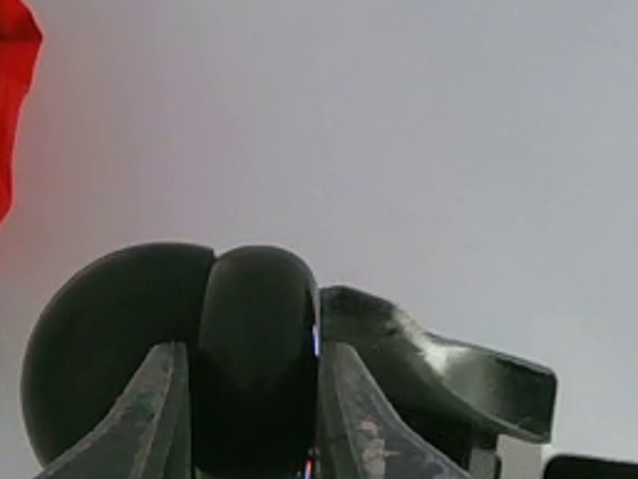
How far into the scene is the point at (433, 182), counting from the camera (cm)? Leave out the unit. 82.6
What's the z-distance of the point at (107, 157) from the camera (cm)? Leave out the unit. 76.6
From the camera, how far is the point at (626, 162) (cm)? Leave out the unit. 85.5
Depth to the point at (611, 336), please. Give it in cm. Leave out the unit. 90.5
